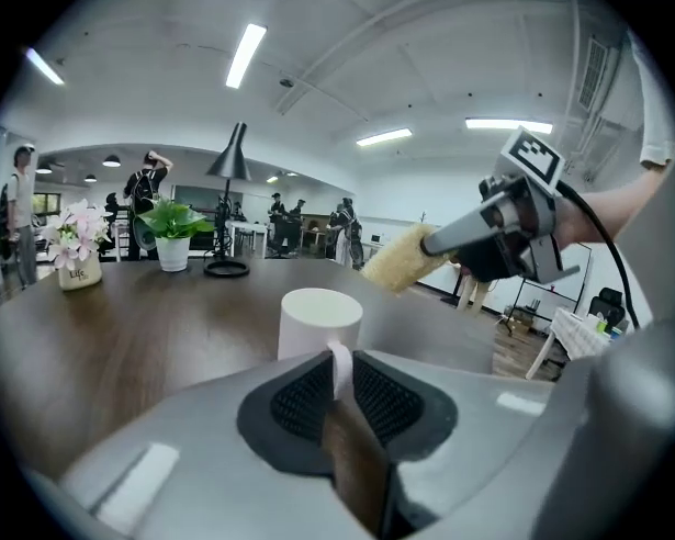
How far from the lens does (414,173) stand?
137.86 inches

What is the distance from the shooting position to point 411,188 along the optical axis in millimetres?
3610

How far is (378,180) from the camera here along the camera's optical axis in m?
4.204

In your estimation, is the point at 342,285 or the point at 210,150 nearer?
the point at 342,285

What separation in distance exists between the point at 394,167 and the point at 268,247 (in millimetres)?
3772

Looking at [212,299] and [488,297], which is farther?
[488,297]

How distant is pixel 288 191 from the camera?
184.44 inches

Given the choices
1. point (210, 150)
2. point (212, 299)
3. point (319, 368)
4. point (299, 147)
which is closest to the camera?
point (319, 368)

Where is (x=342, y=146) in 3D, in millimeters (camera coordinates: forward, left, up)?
(3721, -134, 3216)

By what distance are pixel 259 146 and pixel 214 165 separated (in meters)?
3.539

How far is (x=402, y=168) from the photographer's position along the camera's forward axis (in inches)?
145.62

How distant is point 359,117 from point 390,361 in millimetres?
4106

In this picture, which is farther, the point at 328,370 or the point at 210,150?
the point at 210,150

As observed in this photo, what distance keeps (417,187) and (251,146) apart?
3776 millimetres

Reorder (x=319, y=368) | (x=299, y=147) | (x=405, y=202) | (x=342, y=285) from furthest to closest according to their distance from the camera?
(x=405, y=202)
(x=299, y=147)
(x=342, y=285)
(x=319, y=368)

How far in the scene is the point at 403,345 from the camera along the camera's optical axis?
0.265 metres

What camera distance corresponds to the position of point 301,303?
0.496ft

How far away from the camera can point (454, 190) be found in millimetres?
2910

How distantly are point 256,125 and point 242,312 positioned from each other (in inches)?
159.28

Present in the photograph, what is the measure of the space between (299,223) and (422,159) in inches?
130.43

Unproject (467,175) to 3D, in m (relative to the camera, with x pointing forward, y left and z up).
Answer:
(2.681, -2.735, 2.022)

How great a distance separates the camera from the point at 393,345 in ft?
0.858

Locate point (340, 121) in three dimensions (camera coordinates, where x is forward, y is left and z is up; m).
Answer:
(2.886, -0.061, 3.240)
